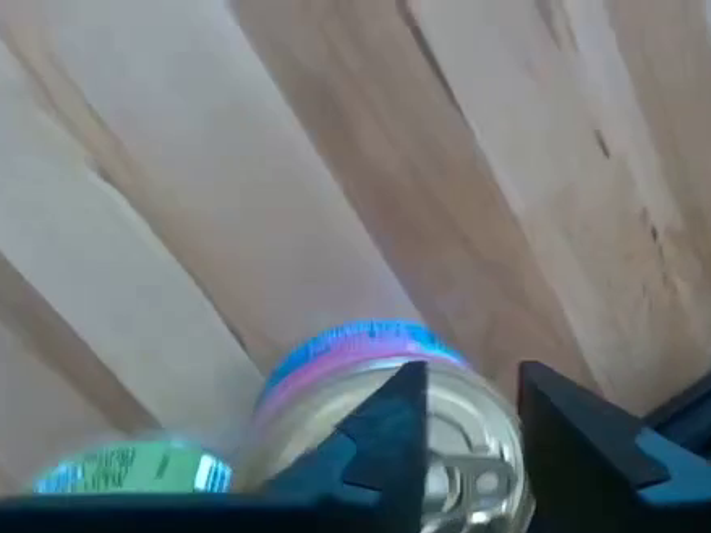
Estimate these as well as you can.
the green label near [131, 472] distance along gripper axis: 2.5 cm.
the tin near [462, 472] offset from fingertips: 0.2 cm to the left, 4.4 cm down, 2.6 cm forward.
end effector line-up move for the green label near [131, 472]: 9.6 cm to the left, 4.4 cm down.
